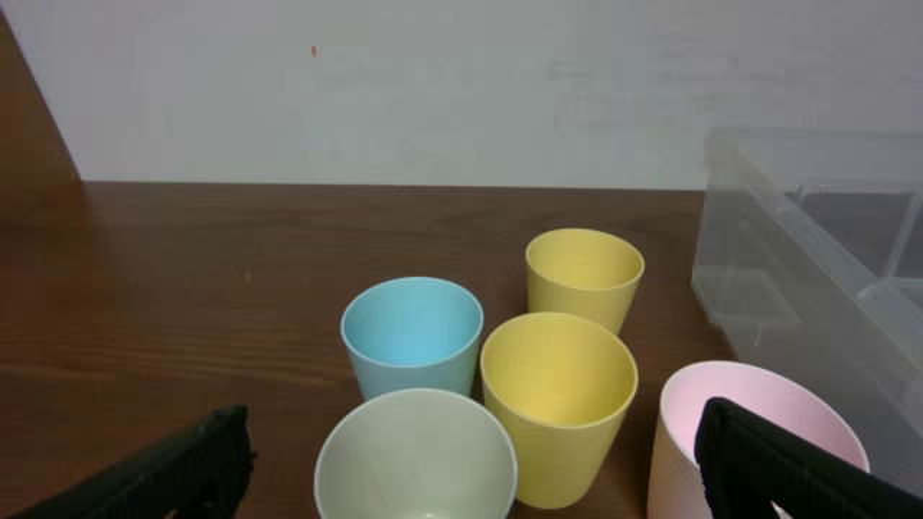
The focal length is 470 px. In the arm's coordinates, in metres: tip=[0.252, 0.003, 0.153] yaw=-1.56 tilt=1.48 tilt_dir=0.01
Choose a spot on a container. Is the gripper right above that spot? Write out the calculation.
Container: at (809, 267)
Where the gripper would land: below the image
Offset right in the image ≈ 0.166 m
Offset up in the image ≈ 0.125 m
Image right, in the arm's axes = (cos(yaw), sin(yaw)) = (cos(-1.56), sin(-1.56)) = (0.011, -1.000)
Image up, in the arm's axes = (-sin(yaw), cos(yaw)) = (1.000, 0.011)
Move = offset right × image right + offset up × image up = 0.166 × (0.011, -1.000) + 0.125 × (1.000, 0.011) = (0.127, -0.165) m
New position = tip + move = (0.252, 0.003) + (0.127, -0.165) = (0.379, -0.162) m
Distance to move = √(0.127² + (-0.165)²) = 0.208 m
Lined up (within 0.02 m)? 0.208 ≥ 0.02, so no
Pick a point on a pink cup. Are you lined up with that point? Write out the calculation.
Pink cup: at (767, 394)
Where the gripper would land: below the image
Offset right in the image ≈ 0.146 m
Offset up in the image ≈ 0.091 m
Image right, in the arm's axes = (cos(yaw), sin(yaw)) = (cos(-1.56), sin(-1.56)) = (0.011, -1.000)
Image up, in the arm's axes = (-sin(yaw), cos(yaw)) = (1.000, 0.011)
Move = offset right × image right + offset up × image up = 0.146 × (0.011, -1.000) + 0.091 × (1.000, 0.011) = (0.093, -0.145) m
New position = tip + move = (0.252, 0.003) + (0.093, -0.145) = (0.345, -0.142) m
Distance to move = √(0.093² + (-0.145)²) = 0.172 m
Lined up (within 0.02 m)? 0.172 ≥ 0.02, so no
